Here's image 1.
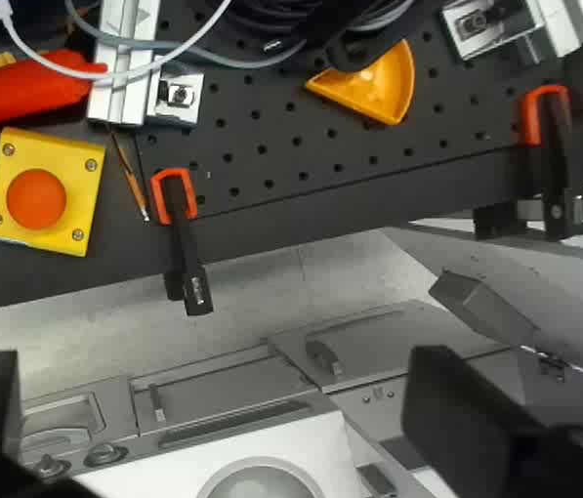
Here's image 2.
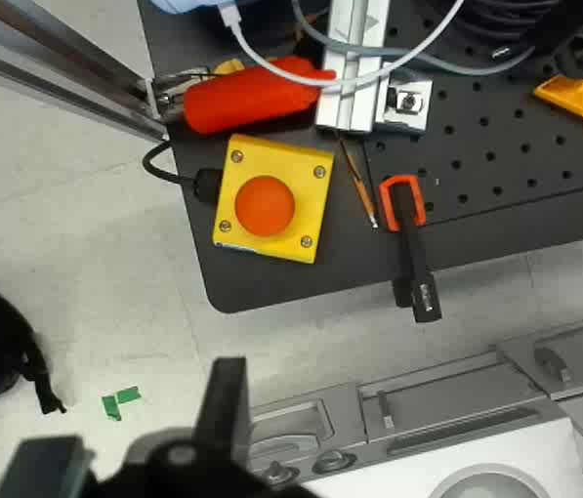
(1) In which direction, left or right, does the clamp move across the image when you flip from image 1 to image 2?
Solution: right
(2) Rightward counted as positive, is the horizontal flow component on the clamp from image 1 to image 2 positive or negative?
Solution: positive
